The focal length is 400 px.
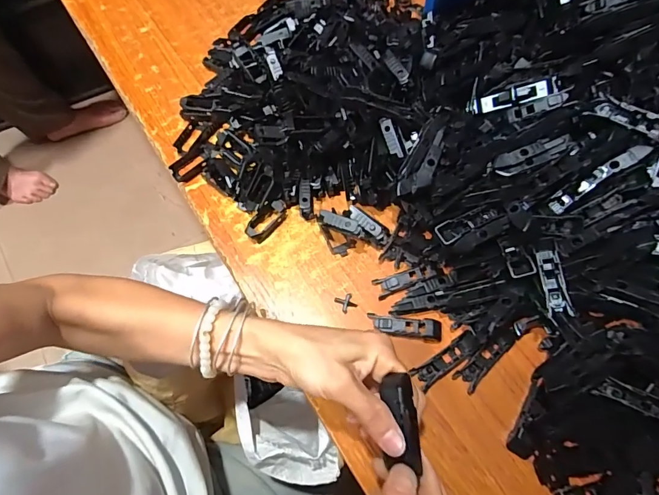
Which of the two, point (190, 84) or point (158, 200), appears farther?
point (158, 200)

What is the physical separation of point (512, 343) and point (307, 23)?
0.415m

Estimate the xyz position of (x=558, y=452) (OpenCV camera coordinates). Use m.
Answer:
(0.188, 0.169, 0.343)

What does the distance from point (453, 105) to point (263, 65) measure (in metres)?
0.215

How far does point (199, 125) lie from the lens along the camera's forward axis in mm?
474

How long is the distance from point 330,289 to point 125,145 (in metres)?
1.021

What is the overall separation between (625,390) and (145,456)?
394 millimetres

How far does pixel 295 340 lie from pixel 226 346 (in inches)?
2.32

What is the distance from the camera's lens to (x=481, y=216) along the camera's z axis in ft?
1.228

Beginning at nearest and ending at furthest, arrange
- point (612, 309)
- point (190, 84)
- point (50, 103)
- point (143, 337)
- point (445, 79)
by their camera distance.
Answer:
point (143, 337)
point (612, 309)
point (445, 79)
point (190, 84)
point (50, 103)

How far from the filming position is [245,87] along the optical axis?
455mm

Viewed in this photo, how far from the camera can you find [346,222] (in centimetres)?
39.3

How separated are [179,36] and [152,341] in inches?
16.76

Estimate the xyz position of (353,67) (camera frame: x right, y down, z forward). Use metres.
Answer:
(0.024, -0.191, 0.430)

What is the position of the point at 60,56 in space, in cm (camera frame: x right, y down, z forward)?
(-68.9, -48.9, 100.2)

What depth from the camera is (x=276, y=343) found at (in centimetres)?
28.6

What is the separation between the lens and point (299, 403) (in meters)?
0.530

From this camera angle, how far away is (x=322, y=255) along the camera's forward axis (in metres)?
0.416

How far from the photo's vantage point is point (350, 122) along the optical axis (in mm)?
404

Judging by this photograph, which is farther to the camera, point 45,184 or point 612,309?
point 45,184

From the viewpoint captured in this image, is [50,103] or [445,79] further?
[50,103]

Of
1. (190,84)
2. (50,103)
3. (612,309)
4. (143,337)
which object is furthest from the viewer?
(50,103)

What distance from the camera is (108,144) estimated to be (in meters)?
1.169
